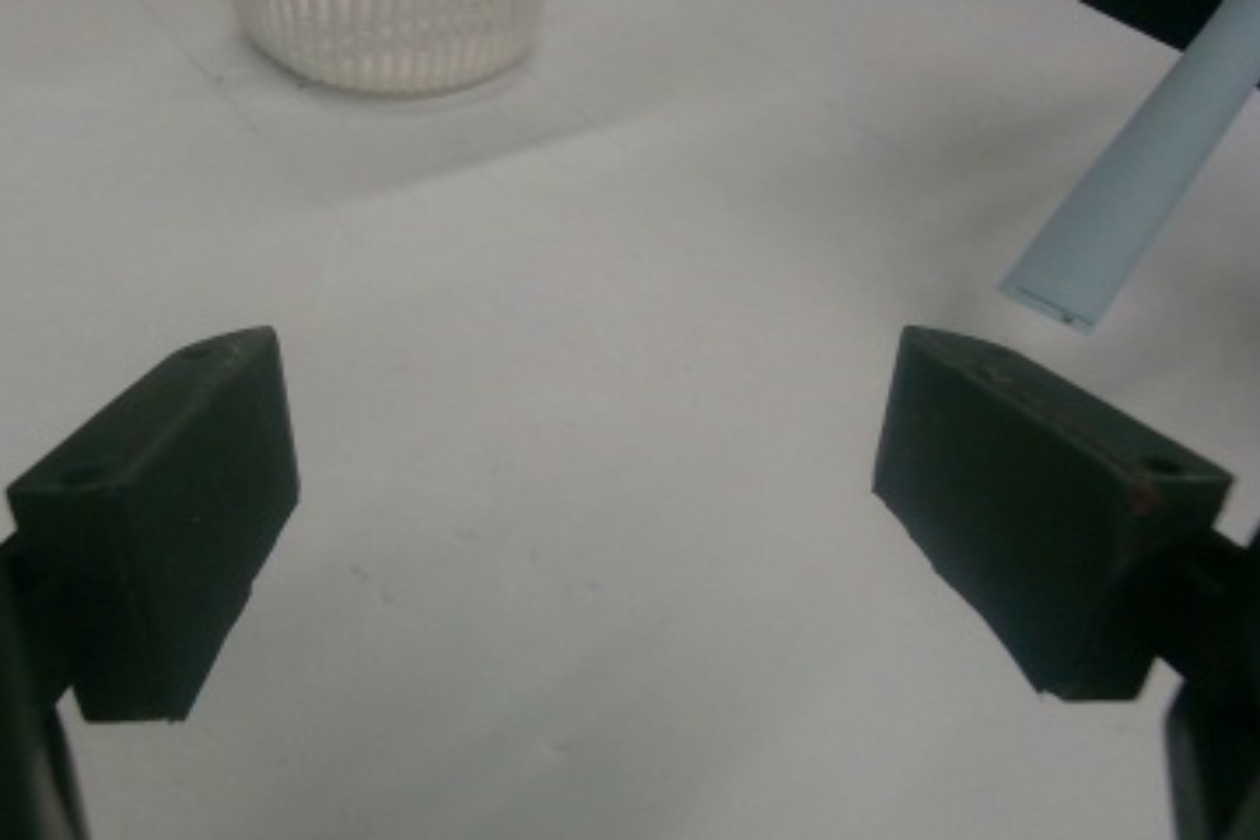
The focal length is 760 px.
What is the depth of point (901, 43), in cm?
41.8
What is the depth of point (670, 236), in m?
0.279
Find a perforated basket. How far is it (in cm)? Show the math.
Pixel: (365, 43)
Endpoints: (260, 47), (526, 47)
Size in the image = 526 - 260 = 266 px
Actual size ≈ 10.5 cm
Depth = focal length * actual size / size in the image = 760 * 10.5 / 266 = 30.0 cm
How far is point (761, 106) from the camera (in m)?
0.348
